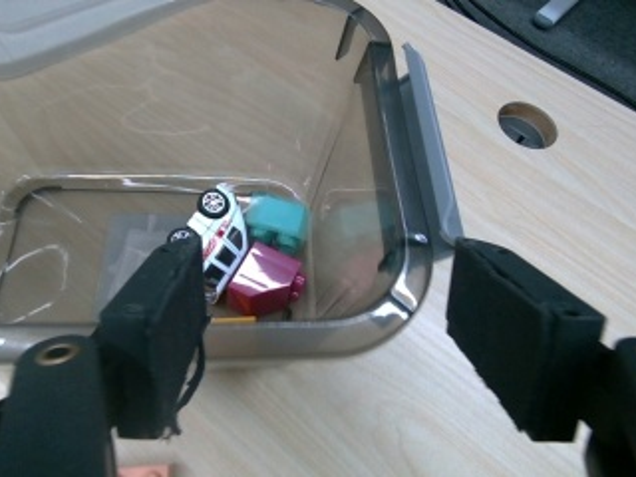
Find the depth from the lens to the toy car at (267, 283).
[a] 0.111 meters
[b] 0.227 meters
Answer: b
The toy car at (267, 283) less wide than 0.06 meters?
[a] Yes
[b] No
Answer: a
